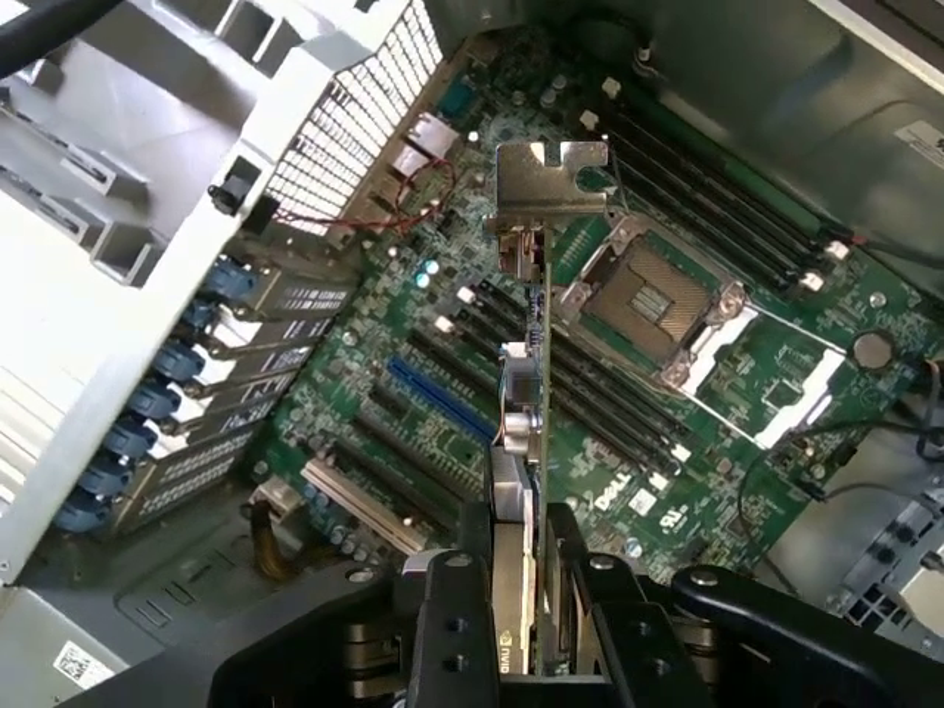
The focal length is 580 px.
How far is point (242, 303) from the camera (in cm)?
23.9
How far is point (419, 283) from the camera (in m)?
0.335
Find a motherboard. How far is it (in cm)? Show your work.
Pixel: (726, 320)
Edge pixels: (360, 224), (786, 525)
Size in the image = √((786 - 360)² + (525 - 224)²) = 522 px
Actual size ≈ 29.7 cm
Depth = focal length × actual size / size in the image = 580 × 29.7 / 522 = 33.0 cm
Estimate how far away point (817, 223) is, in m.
0.313
